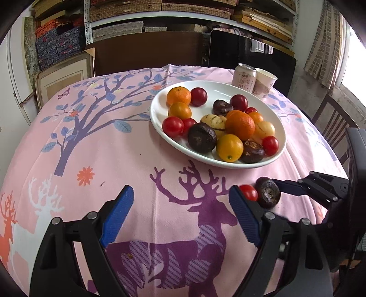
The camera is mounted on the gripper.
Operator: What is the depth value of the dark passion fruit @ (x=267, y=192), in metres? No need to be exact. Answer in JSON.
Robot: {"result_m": 0.15}
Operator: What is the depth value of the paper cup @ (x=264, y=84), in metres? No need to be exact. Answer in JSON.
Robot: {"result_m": 0.31}
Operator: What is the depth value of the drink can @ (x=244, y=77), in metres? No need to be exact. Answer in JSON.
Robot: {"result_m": 0.31}
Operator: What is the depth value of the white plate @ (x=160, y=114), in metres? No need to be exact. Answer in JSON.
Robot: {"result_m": 0.24}
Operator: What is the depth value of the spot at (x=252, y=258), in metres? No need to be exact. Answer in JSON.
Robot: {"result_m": 0.11}
